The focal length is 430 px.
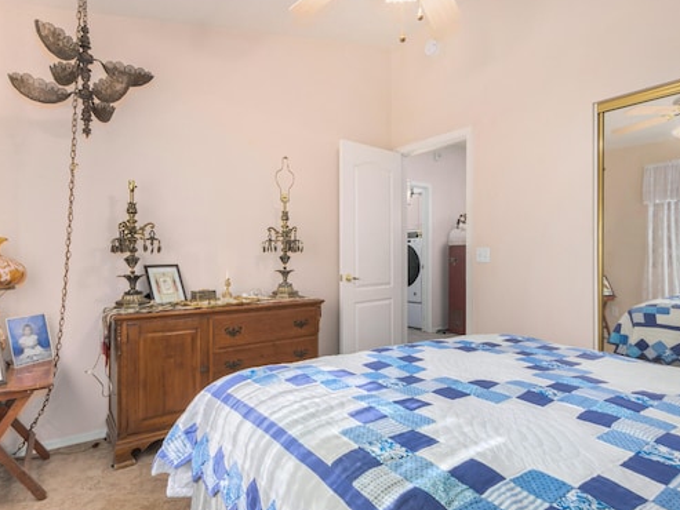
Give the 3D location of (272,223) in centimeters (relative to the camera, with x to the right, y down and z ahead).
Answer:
(-53, -25, 335)

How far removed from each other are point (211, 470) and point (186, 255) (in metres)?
2.01

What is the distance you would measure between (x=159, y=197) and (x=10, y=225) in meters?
0.84

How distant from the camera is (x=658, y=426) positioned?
1.00 meters

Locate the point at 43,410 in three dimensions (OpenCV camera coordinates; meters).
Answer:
(-1.79, 0.94, 2.57)

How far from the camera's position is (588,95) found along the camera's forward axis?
2.44 meters

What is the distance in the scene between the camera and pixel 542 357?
1661 mm

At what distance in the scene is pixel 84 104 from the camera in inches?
96.7

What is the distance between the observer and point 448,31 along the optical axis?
85.5 inches

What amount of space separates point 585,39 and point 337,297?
8.10ft

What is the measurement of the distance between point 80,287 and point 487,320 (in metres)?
2.70

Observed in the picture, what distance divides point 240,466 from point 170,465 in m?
0.45

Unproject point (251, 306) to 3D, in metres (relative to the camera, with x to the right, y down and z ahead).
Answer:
(-0.57, 0.33, 2.74)

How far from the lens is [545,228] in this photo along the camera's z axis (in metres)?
2.66

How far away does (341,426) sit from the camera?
1.00 meters

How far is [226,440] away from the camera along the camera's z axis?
117cm

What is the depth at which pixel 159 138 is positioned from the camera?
2.90m

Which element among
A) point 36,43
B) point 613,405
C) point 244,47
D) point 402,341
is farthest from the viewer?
point 402,341

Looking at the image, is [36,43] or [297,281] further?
[297,281]

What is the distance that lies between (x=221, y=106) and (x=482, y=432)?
289 centimetres

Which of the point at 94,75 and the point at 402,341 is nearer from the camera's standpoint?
the point at 94,75

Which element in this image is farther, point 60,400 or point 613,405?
point 60,400

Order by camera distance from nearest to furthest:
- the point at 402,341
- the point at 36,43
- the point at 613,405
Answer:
1. the point at 613,405
2. the point at 36,43
3. the point at 402,341
